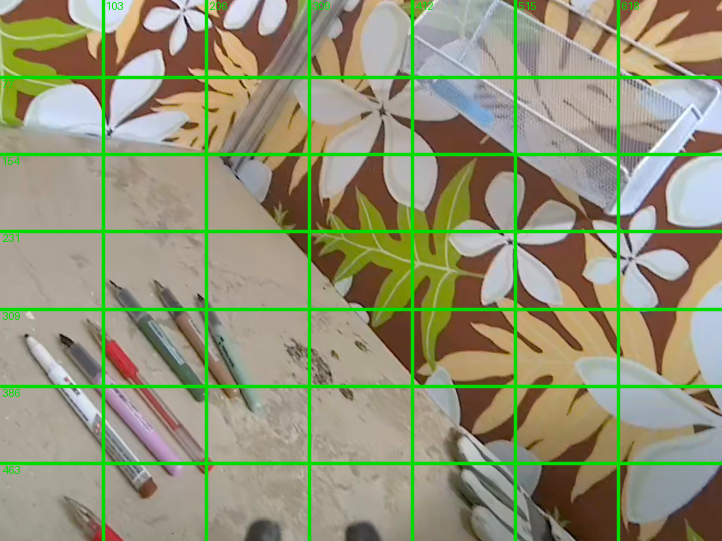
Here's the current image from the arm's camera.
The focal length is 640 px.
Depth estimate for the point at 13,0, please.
about 54.3 centimetres
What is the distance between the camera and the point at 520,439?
about 78.1 centimetres
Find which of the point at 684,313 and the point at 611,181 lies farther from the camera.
the point at 684,313
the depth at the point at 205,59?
about 77.8 centimetres
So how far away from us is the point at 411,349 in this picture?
about 84.1 centimetres
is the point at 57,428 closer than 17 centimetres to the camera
no
